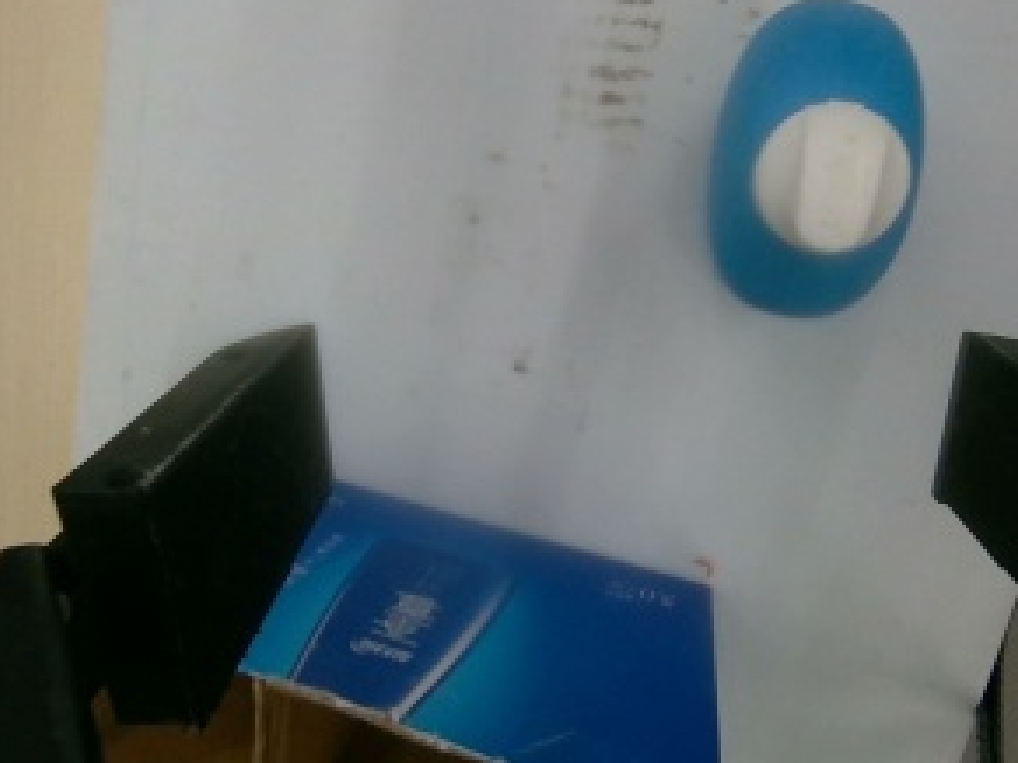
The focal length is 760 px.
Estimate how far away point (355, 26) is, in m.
0.37
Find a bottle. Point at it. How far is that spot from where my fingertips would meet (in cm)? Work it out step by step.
Where the fingertips would meet: at (621, 393), depth ≈ 11.4 cm
Bottle: at (820, 159), depth ≈ 16.0 cm
Forward = object depth - fingertip depth = 16.0 - 11.4 = 4.6 cm
Right of the fingertips ≈ 4.6 cm
Down from the fingertips ≈ -4.6 cm
Straight-line distance = √(forward² + right² + down²) = √(4.6² + 4.6² + (-4.6)²) = 8.0 cm
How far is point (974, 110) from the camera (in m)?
0.33
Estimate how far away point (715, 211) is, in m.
0.20
